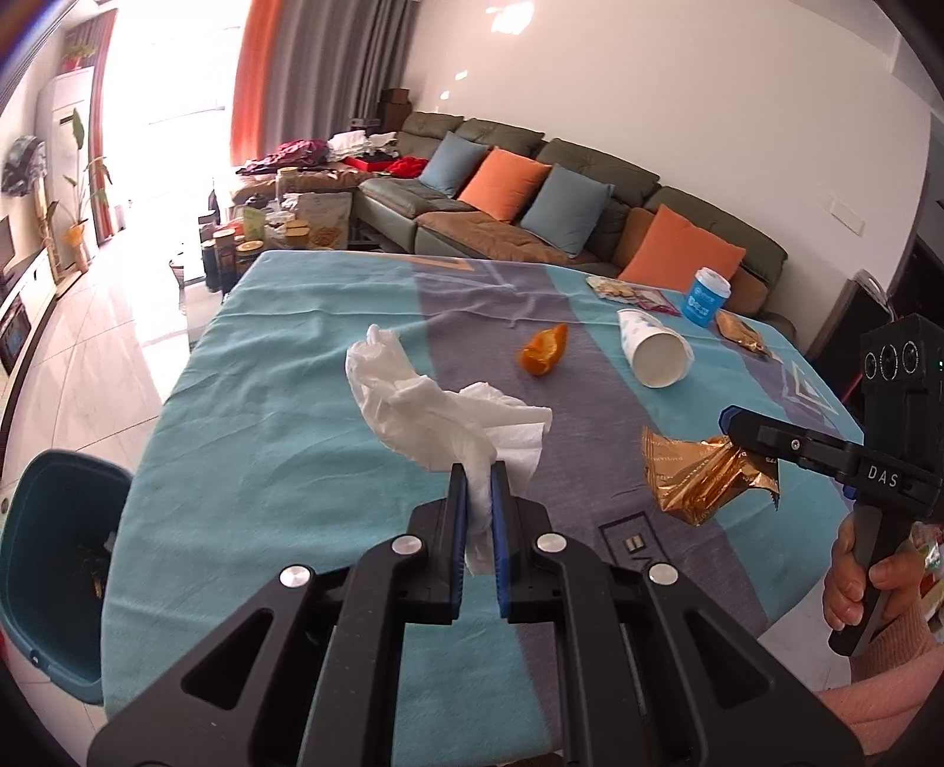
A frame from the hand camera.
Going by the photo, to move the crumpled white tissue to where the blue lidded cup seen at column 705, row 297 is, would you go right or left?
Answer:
right
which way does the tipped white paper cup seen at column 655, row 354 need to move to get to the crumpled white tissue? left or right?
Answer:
left
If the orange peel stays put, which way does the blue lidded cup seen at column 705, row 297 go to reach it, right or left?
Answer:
left
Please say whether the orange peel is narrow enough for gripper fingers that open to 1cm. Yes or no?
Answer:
No
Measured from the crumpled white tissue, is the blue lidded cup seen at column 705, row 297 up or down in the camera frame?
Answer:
up
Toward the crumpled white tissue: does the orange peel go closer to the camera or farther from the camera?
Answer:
closer
